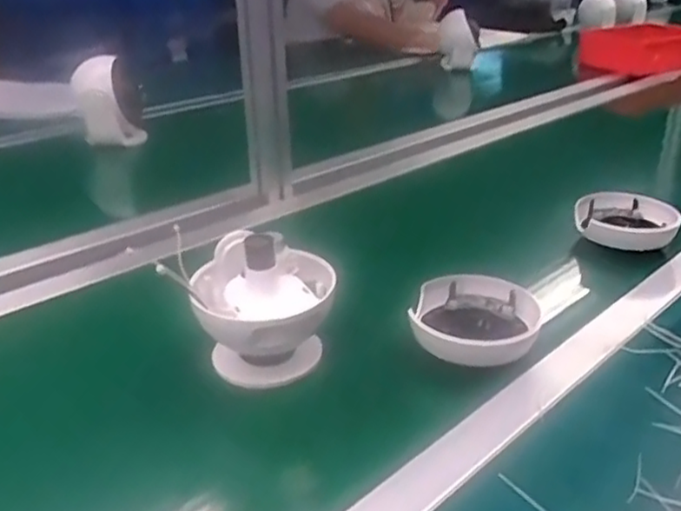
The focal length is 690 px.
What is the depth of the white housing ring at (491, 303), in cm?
62.9
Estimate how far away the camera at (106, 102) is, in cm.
111.0
